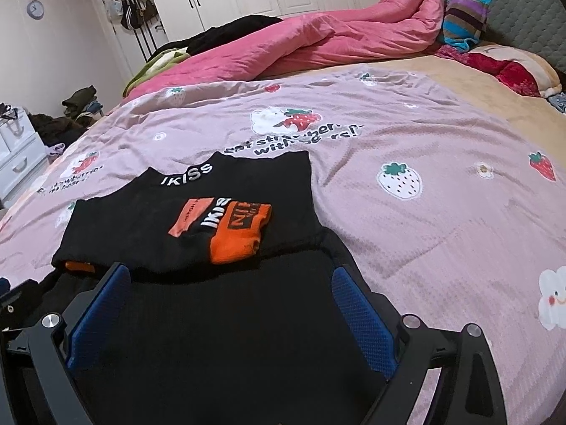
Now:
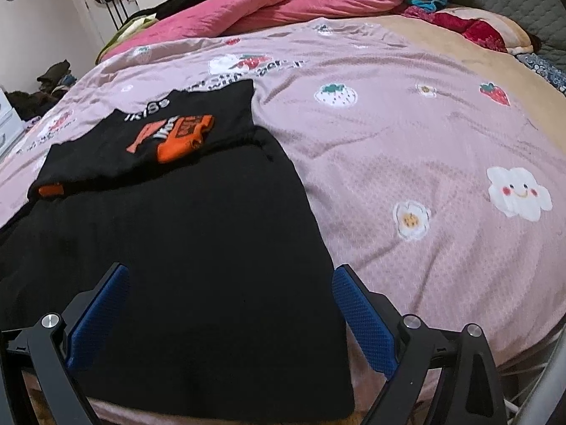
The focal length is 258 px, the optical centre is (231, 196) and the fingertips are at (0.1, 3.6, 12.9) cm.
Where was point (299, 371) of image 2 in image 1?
out of view
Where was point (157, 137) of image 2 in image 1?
[207, 225]
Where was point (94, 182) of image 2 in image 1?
[131, 271]
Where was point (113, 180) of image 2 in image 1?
[155, 275]
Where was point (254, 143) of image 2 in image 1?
[323, 250]
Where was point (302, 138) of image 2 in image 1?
[376, 250]
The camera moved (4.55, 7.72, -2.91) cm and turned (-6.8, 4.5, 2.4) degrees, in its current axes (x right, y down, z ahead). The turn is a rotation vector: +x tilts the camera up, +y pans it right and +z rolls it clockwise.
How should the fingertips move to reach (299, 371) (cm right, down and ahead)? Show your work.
In image 1: out of view, so can't triangulate
Depth by eye ~ 10.9 cm
Right of the camera ~ 3.6 cm
Down from the camera ~ 9.2 cm
From the fingertips = (right, down, depth) - fingertips = (3.6, 9.2, 10.9) - (0.1, 3.6, 12.9) = (3.5, 5.6, -2.0) cm
Between the fingers? no
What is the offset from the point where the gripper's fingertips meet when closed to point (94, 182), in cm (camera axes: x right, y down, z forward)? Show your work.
In image 1: (131, 271)
Lens distortion: too large to triangulate
Depth by eye ~ 29.8 cm
Right of the camera ~ -17.6 cm
Down from the camera ~ -1.8 cm
From the fingertips = (right, down, depth) - fingertips = (-17.6, -1.8, 29.8) - (0.1, 3.6, 12.9) = (-17.7, -5.4, 16.9) cm
Between the fingers? no
